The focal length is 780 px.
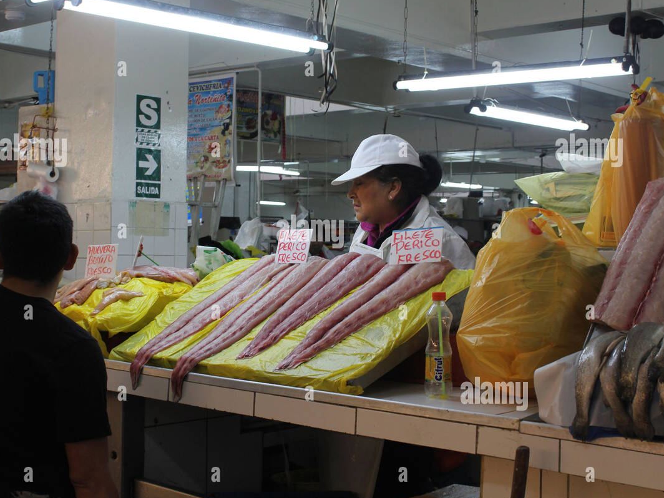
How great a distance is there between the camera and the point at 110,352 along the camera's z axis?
331 centimetres

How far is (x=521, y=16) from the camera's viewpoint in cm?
808

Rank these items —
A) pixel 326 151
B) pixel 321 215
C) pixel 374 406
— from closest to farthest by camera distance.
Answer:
pixel 374 406, pixel 326 151, pixel 321 215

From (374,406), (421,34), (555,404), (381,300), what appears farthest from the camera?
(421,34)

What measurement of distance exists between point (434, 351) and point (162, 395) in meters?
1.08

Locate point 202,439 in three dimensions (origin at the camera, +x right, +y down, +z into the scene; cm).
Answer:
(-55, 81, 330)

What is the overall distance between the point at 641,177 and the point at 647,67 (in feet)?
26.6

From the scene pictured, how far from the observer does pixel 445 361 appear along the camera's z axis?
7.68ft

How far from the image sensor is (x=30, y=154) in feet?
19.2

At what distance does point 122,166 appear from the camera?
5.54 m

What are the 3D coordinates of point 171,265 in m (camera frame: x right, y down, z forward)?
(-1.21, 0.12, 5.88)

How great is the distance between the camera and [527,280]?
2238mm

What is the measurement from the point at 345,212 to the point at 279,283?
23076 mm

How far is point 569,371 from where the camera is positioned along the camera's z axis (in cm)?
191

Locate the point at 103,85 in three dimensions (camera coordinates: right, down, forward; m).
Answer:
(-1.64, -1.18, 5.61)

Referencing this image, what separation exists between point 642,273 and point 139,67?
442 cm

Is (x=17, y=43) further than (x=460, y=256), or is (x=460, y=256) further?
(x=17, y=43)

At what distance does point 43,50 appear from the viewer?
9498mm

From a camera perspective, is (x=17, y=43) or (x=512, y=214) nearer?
(x=512, y=214)

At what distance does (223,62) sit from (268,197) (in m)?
16.3

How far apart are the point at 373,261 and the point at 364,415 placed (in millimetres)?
853

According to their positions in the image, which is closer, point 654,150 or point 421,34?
point 654,150

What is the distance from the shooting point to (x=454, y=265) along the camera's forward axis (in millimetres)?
2974
